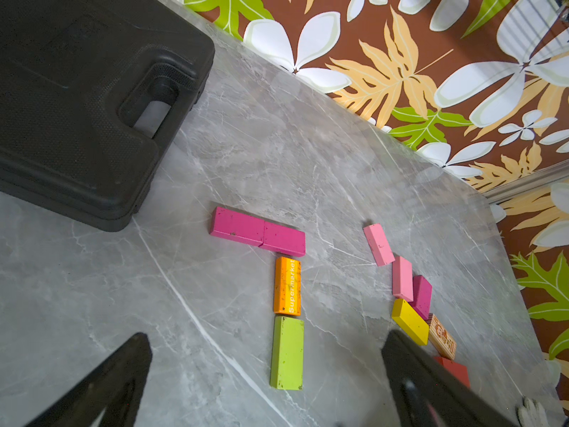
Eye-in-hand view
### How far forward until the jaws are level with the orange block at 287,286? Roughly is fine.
0.14m.

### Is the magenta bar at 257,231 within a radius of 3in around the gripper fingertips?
No.

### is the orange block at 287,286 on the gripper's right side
Yes.

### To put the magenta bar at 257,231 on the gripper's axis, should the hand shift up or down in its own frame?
Down.

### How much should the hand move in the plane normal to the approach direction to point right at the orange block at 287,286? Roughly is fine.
Right: 0.02m and down: 0.11m.

